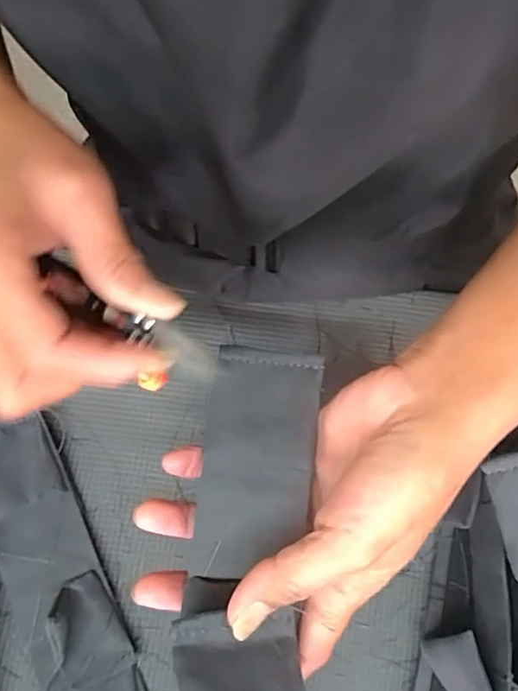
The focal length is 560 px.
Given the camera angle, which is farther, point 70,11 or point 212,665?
point 70,11

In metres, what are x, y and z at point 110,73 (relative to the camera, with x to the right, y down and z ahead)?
(-0.054, -0.098, 0.231)

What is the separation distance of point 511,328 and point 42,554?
0.837 feet

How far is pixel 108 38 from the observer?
218 millimetres

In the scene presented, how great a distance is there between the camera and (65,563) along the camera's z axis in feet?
0.973

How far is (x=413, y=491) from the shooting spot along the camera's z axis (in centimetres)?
17.3

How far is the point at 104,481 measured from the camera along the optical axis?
322 millimetres

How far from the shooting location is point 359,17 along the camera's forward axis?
16.6 centimetres

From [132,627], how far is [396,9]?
295mm

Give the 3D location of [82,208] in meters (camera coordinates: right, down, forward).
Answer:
(-0.059, -0.044, 0.205)

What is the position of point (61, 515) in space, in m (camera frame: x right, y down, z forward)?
(-0.107, 0.095, 0.307)

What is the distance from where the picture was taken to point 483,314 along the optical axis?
20.8cm

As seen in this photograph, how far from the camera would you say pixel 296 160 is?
0.200 meters

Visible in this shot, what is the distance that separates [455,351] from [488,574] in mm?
123

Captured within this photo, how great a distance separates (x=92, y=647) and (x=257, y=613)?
0.452 ft

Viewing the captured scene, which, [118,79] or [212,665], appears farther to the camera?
[118,79]

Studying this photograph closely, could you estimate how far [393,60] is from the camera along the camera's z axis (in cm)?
17.3

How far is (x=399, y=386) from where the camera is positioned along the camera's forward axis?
7.94 inches

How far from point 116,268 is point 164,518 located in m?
0.095

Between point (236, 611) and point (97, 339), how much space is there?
0.105m

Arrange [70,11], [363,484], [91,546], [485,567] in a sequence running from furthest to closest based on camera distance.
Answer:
[91,546]
[485,567]
[70,11]
[363,484]

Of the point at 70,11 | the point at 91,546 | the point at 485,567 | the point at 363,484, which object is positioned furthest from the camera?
the point at 91,546

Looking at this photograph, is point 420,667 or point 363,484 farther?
point 420,667
